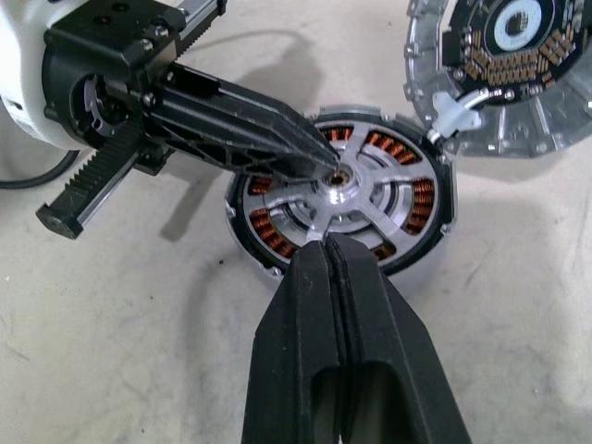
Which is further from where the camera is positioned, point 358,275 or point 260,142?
point 260,142

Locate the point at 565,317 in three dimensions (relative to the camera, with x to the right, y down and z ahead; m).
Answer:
(0.099, 0.035, 0.131)

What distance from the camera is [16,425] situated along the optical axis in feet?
0.468

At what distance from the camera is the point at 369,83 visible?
0.733ft

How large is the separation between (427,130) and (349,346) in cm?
11.6

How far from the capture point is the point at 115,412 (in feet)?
0.459

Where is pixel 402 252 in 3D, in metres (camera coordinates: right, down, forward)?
(0.039, 0.011, 0.130)

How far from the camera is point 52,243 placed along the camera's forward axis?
19.1 cm

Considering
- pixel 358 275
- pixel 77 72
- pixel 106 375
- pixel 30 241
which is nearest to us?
pixel 358 275

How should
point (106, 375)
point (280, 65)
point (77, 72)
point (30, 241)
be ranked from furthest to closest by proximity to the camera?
point (280, 65) → point (30, 241) → point (106, 375) → point (77, 72)

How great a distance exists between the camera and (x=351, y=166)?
5.96 inches

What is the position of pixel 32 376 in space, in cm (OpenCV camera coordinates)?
(-11.0, 6.6, 15.3)

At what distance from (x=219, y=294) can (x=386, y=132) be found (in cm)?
10.2

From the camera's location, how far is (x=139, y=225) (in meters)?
0.189

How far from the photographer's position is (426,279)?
149mm

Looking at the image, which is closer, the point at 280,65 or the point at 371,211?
the point at 371,211

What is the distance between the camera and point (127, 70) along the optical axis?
0.372 ft

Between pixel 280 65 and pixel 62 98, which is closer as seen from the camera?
pixel 62 98

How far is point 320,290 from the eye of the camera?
7.0 centimetres

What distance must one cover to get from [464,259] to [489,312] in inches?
0.91

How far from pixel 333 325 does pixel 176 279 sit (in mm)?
121

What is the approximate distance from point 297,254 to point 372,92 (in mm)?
164

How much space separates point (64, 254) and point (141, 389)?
0.286 ft
